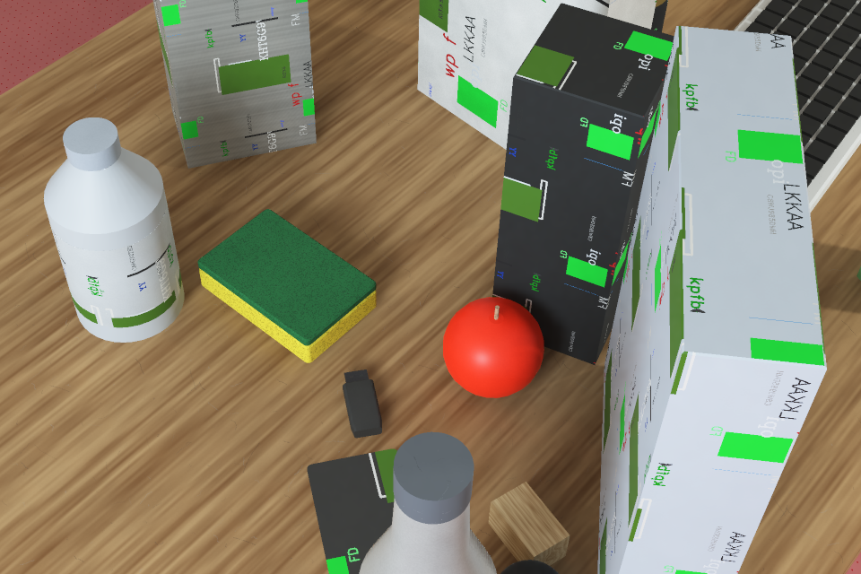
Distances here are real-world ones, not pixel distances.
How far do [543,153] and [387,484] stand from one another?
8.28 inches

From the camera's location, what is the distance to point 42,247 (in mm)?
848

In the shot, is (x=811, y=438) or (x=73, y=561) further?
(x=811, y=438)

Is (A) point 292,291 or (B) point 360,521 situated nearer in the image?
(B) point 360,521

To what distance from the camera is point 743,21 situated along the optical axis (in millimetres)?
999

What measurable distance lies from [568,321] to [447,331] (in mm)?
76

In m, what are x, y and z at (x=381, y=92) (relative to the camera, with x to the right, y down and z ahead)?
(-0.037, -0.145, 0.956)

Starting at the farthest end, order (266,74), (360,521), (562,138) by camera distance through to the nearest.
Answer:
(266,74), (360,521), (562,138)

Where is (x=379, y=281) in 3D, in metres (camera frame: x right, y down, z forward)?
(-0.033, -0.004, 0.837)

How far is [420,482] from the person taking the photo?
47.1 centimetres

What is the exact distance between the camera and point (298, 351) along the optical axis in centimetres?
78.7

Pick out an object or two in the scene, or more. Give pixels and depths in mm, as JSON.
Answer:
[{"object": "bottle", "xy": [114, 235], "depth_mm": 726}, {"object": "plug", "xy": [361, 404], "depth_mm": 763}]

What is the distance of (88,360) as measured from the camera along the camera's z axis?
2.589 feet

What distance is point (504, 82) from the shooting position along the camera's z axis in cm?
87.7

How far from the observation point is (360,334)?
0.81 m

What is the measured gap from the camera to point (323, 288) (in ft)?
2.62

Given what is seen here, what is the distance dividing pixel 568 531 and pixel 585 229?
170 millimetres

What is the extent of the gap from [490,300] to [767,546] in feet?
0.69
